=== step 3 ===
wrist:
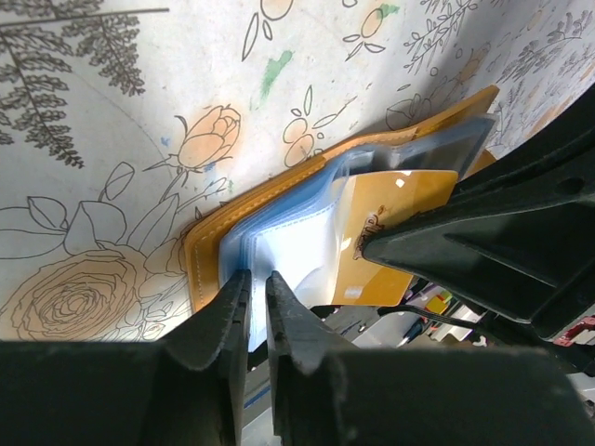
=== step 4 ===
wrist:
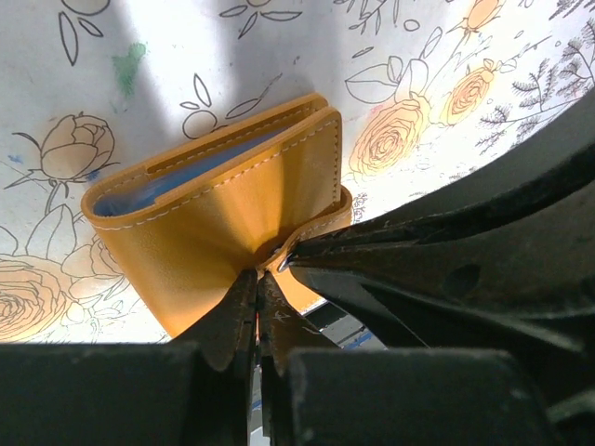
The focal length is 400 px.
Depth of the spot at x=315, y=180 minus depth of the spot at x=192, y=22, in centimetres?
3.8 cm

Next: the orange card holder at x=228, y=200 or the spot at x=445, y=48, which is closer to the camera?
The orange card holder at x=228, y=200

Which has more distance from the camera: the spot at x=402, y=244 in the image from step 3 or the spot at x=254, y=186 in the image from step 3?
The spot at x=402, y=244 in the image from step 3

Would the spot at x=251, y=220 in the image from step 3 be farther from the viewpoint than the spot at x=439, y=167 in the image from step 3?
No

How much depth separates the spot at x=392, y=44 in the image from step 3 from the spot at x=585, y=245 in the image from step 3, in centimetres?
3.2 cm

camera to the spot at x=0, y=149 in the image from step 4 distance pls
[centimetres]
8.2 cm

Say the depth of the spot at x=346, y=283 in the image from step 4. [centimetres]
11.4 cm

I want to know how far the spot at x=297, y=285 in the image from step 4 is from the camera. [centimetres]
15.7 cm

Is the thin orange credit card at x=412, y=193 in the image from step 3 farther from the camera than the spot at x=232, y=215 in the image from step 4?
Yes

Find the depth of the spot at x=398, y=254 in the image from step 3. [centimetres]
18.2 cm

